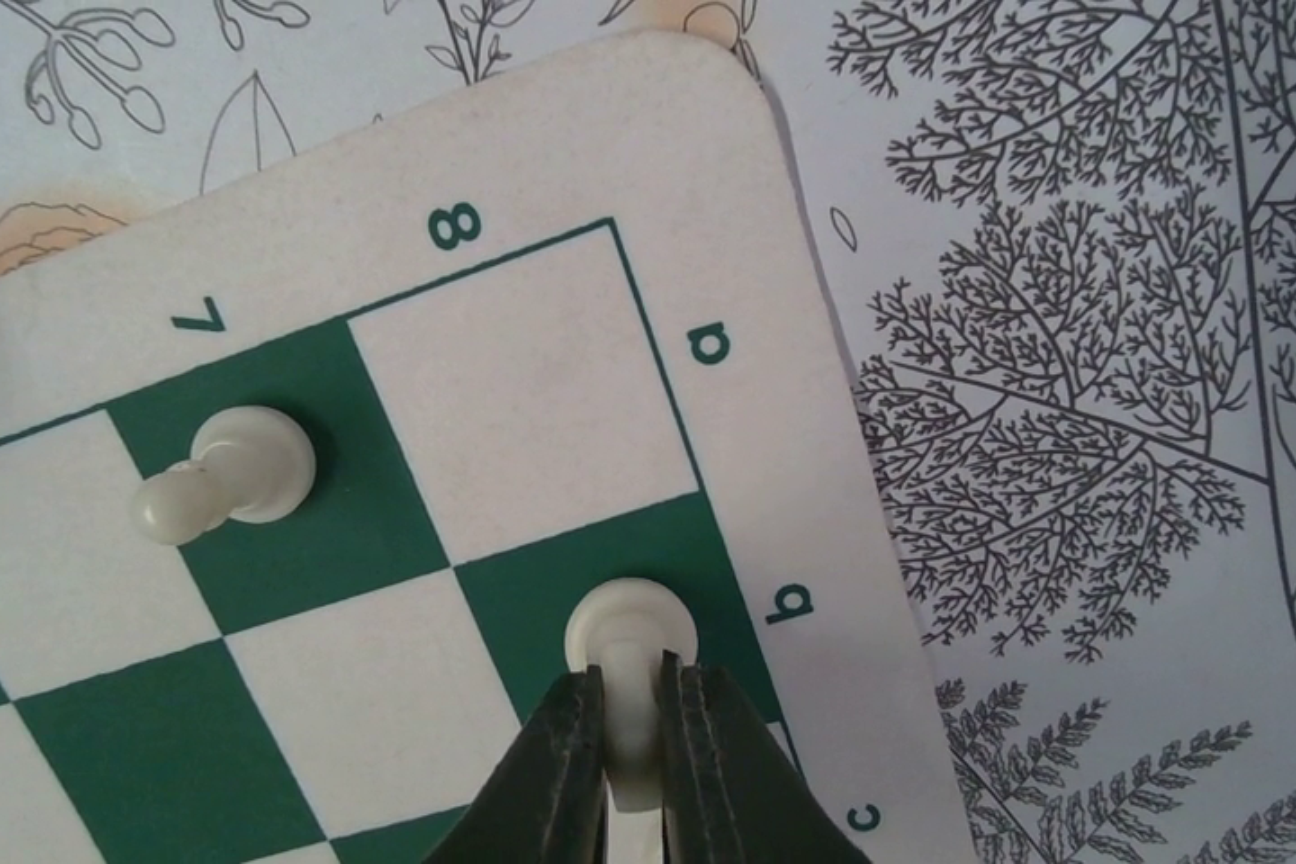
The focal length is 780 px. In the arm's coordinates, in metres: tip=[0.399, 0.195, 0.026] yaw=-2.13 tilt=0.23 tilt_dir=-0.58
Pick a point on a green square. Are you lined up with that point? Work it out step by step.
Green square: pixel (153, 738)
Going straight down, the gripper lands at: (647, 713)
Error right in the picture ≈ -0.076 m
Error up in the picture ≈ -0.016 m
Picture right, in the arm's axes = (cos(yaw), sin(yaw)) = (cos(-2.13), sin(-2.13)) = (-0.531, -0.848)
Picture up, in the arm's axes = (-sin(yaw), cos(yaw)) = (0.848, -0.531)
Move = error right × picture right + error up × picture up = -0.076 × (-0.531, -0.848) + (-0.016) × (0.848, -0.531) = (0.027, 0.073) m
Goal = tip + move = (0.399, 0.195) + (0.027, 0.073) = (0.426, 0.268) m
Distance to move = √(0.027² + 0.073²) = 0.078 m
Lined up (within 0.02 m)? 0.078 ≥ 0.02, so no
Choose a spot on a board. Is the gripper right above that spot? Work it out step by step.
Board: pixel (503, 287)
Going straight down, the gripper lands at: (647, 713)
Error right in the picture ≈ -0.018 m
Error up in the picture ≈ 0.051 m
Picture right, in the arm's axes = (cos(yaw), sin(yaw)) = (cos(-2.13), sin(-2.13)) = (-0.531, -0.848)
Picture up, in the arm's axes = (-sin(yaw), cos(yaw)) = (0.848, -0.531)
Move = error right × picture right + error up × picture up = -0.018 × (-0.531, -0.848) + 0.051 × (0.848, -0.531) = (0.053, -0.012) m
Goal = tip + move = (0.399, 0.195) + (0.053, -0.012) = (0.452, 0.183) m
Distance to move = √(0.053² + (-0.012)²) = 0.054 m
Lined up (within 0.02 m)? 0.054 ≥ 0.02, so no
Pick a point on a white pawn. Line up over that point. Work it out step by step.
White pawn: pixel (243, 481)
Going straight down, the gripper lands at: (647, 713)
Error right in the picture ≈ -0.049 m
Error up in the picture ≈ 0.029 m
Picture right, in the arm's axes = (cos(yaw), sin(yaw)) = (cos(-2.13), sin(-2.13)) = (-0.531, -0.848)
Picture up, in the arm's axes = (-sin(yaw), cos(yaw)) = (0.848, -0.531)
Move = error right × picture right + error up × picture up = -0.049 × (-0.531, -0.848) + 0.029 × (0.848, -0.531) = (0.051, 0.026) m
Goal = tip + move = (0.399, 0.195) + (0.051, 0.026) = (0.450, 0.221) m
Distance to move = √(0.051² + 0.026²) = 0.057 m
Lined up already (within 0.02 m)? 0.057 ≥ 0.02, so no
